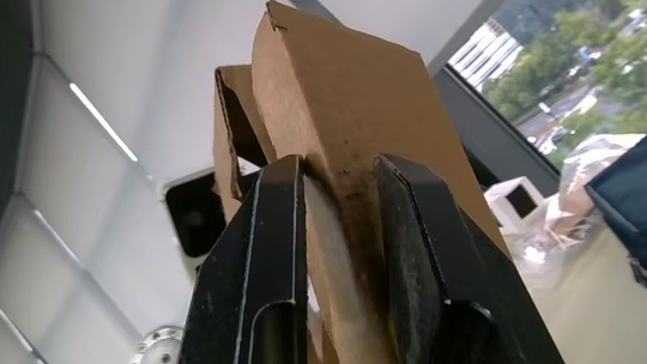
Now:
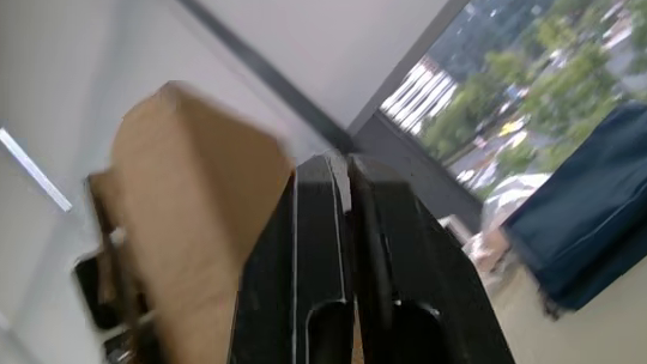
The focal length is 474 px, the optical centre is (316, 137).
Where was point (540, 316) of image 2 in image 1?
[631, 282]
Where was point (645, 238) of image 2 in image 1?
out of view
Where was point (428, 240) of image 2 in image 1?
on the gripper
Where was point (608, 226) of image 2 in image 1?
out of view
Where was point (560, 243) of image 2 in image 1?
out of view
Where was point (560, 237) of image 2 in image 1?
out of view
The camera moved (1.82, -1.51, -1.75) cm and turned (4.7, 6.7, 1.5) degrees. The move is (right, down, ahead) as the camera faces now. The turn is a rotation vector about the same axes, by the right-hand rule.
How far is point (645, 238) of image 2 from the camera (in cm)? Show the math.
In image 1: out of view, so can't triangulate
Depth: about 41.8 cm
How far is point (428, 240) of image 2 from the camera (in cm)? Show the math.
In image 1: it moves with the camera, so can't triangulate
Depth: about 6.8 cm
